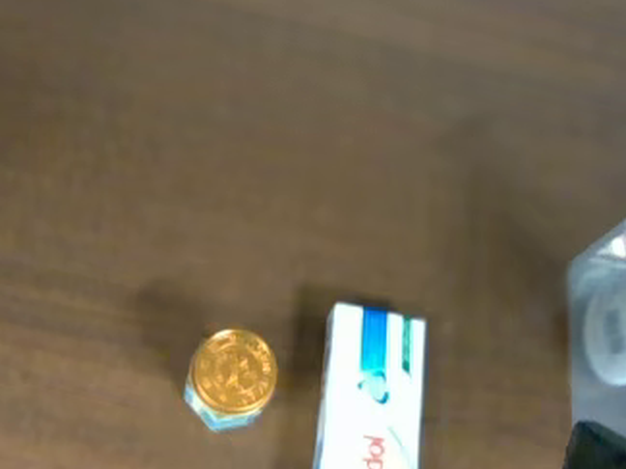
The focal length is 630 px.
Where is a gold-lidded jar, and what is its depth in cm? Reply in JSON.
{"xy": [230, 383], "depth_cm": 28.6}
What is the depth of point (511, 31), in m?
0.49
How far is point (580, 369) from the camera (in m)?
0.36
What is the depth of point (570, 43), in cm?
49.5
